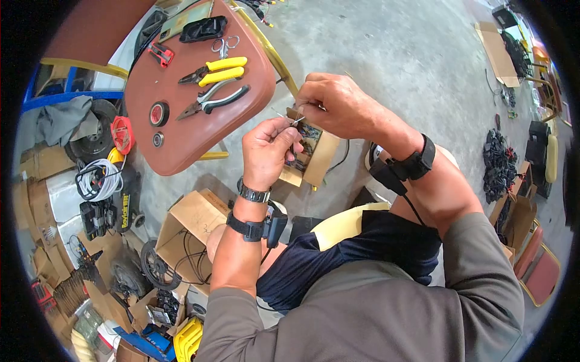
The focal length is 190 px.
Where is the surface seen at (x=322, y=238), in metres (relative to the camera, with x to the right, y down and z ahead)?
(0.082, 0.162, 0.531)

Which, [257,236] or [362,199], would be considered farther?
[362,199]

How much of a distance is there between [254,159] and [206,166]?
64.5cm

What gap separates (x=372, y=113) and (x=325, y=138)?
40.5cm

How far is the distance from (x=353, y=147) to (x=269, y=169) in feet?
1.825

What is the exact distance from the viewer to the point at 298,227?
74.6 centimetres

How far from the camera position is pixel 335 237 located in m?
0.525

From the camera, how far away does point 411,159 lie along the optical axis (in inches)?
8.54

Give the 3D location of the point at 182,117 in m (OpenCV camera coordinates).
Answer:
(-0.219, -0.132, 0.299)

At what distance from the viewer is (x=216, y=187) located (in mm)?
841

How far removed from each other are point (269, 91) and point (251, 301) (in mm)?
386

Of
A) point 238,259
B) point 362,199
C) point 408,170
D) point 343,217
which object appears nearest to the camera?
point 408,170

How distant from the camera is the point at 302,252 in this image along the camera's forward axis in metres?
0.474

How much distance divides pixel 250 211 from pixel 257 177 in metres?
0.059

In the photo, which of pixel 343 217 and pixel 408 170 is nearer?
pixel 408 170

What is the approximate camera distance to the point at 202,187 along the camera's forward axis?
2.793ft

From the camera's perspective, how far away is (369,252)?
41.7cm

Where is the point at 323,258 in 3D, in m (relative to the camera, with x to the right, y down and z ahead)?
(0.074, 0.192, 0.451)

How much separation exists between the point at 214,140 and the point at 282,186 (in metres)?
0.489

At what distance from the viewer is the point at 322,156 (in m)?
0.625

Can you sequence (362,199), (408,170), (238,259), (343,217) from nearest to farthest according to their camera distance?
(408,170), (238,259), (343,217), (362,199)

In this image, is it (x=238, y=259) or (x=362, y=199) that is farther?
(x=362, y=199)

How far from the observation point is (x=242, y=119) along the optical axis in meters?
0.329
